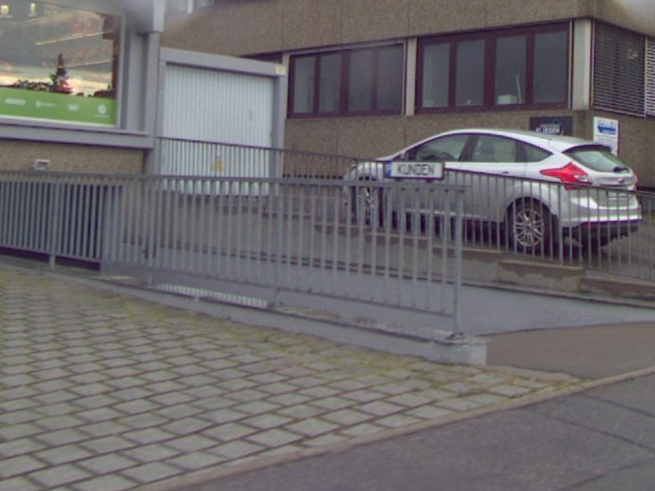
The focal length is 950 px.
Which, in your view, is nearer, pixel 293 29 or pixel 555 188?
pixel 555 188

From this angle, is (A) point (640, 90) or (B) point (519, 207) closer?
(B) point (519, 207)

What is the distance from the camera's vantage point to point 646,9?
2036 centimetres

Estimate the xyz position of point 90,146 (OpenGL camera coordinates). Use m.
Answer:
(-3.78, 1.52, -14.83)

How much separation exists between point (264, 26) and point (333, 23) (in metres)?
2.70

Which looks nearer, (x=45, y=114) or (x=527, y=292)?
(x=527, y=292)

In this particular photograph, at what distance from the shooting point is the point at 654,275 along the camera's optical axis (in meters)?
10.7

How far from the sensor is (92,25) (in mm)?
15986

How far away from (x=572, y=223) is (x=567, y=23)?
9073 mm

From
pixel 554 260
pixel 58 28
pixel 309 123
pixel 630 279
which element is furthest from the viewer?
pixel 309 123

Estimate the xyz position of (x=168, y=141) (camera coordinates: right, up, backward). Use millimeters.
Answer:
(-2699, 1694, -15872)

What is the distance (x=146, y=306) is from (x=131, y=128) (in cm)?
286

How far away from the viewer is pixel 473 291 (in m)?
10.7

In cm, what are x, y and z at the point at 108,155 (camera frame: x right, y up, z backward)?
(-356, 140, -1505)

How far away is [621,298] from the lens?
9.46 m

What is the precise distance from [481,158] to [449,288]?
92.9 inches

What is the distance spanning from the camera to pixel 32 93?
46.8ft

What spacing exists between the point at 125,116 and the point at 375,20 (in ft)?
30.1

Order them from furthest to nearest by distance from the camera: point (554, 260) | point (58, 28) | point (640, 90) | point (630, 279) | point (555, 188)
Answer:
point (640, 90) > point (58, 28) > point (555, 188) > point (554, 260) > point (630, 279)

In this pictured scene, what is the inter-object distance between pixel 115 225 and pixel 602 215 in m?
5.77

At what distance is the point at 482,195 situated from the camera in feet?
40.1

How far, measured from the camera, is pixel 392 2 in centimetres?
2229

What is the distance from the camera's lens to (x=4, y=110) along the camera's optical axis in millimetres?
13932
